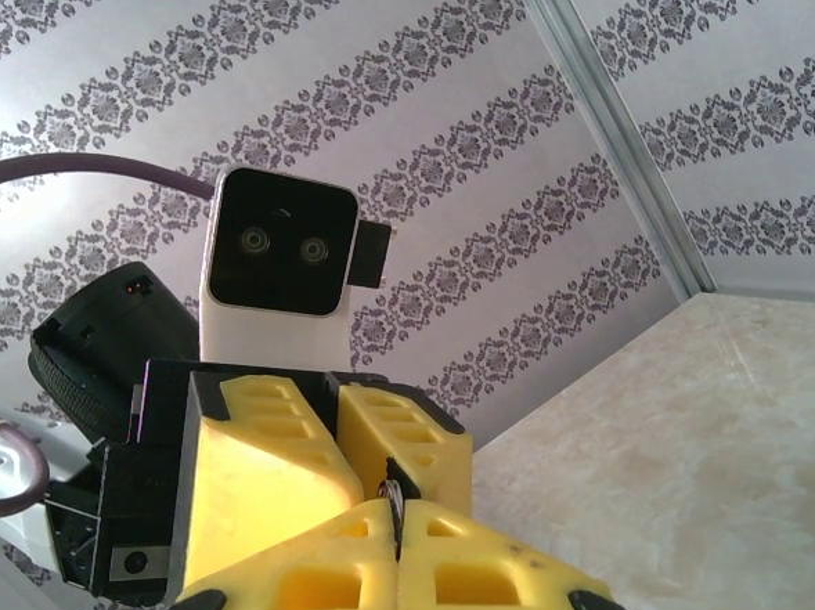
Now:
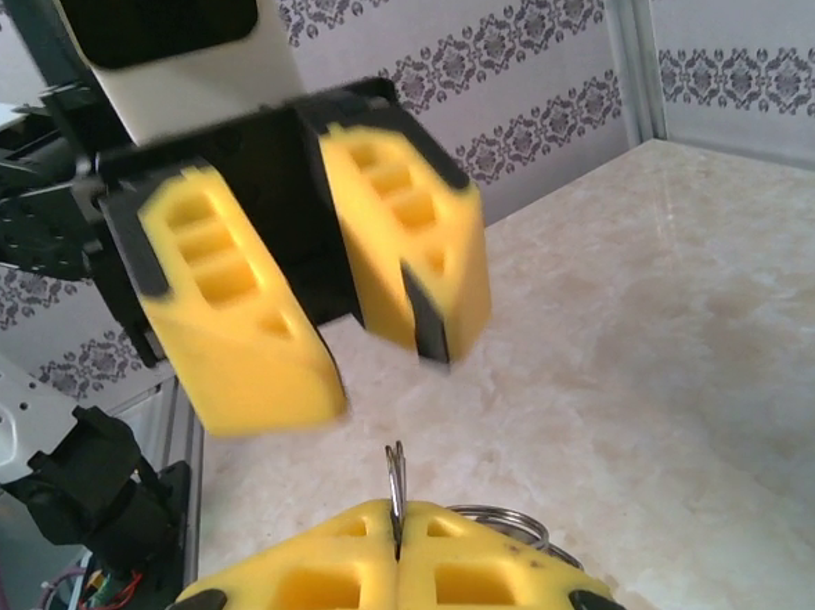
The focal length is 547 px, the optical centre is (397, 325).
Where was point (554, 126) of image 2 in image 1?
[594, 295]
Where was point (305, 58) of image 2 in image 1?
hidden
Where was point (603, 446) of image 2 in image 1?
out of view
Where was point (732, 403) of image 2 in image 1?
out of view
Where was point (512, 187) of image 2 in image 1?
[563, 359]
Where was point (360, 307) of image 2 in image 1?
moved
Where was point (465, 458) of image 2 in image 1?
out of view
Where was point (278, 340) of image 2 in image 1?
moved
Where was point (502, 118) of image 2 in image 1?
[540, 296]
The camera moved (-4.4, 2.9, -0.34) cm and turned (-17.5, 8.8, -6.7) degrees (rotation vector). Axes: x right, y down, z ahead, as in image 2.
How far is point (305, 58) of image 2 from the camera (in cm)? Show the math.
Match in image 1: hidden, so can't triangulate
Depth by eye ≈ 64.7 cm
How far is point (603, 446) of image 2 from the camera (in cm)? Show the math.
Match in image 1: out of view, so can't triangulate
Depth by eye ≈ 39.6 cm
